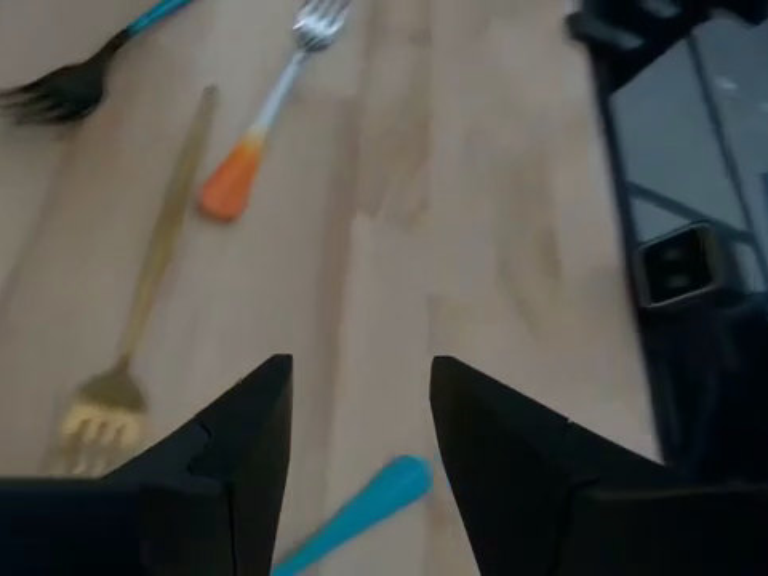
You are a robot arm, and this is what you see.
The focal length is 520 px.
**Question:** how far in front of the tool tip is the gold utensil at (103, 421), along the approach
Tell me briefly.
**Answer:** Approx. 3 inches.

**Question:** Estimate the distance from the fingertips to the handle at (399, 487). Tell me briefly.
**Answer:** The fingertips are 5 inches from the handle at (399, 487).

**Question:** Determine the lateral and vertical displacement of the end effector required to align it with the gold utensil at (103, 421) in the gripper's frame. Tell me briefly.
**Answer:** Shift 4 inches to the left and 2 inches down.

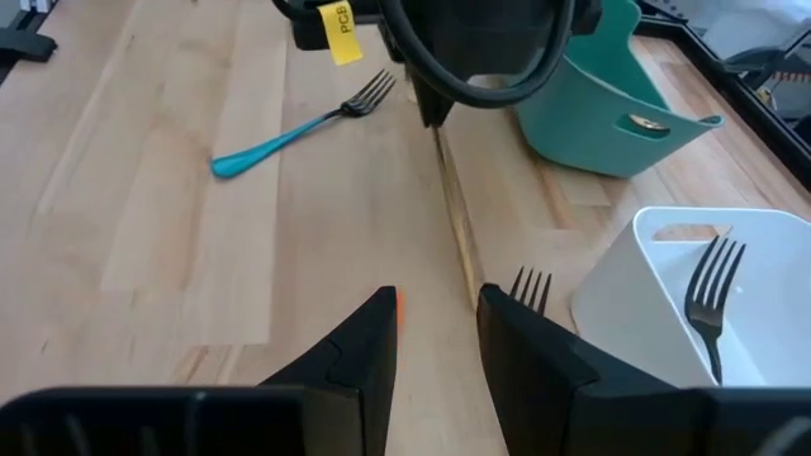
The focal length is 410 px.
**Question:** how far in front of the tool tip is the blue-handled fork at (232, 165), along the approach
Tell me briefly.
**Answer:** Approx. 8 inches.

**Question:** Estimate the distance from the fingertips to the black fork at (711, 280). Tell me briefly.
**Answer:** The fingertips are 10 inches from the black fork at (711, 280).

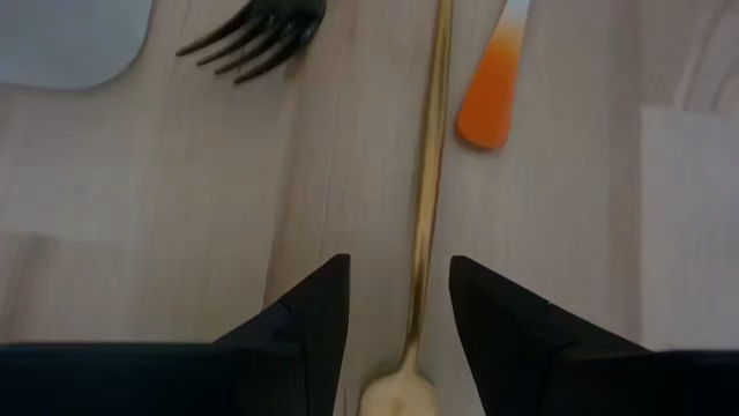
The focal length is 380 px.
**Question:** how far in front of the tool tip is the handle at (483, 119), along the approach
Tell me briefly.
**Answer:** Approx. 2 inches.

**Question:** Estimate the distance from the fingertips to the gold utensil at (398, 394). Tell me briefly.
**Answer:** The fingertips are 2 inches from the gold utensil at (398, 394).

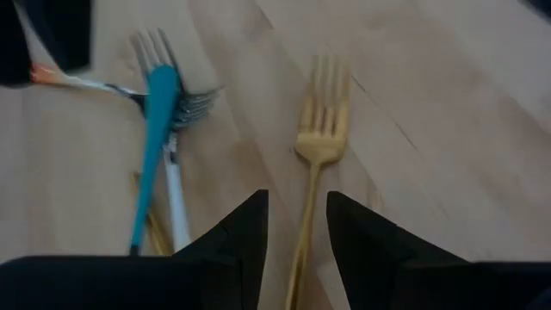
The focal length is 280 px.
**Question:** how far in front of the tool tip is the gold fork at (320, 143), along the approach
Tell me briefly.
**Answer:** Approx. 2 inches.

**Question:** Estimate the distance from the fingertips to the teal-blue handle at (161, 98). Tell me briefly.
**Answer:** The fingertips are 5 inches from the teal-blue handle at (161, 98).

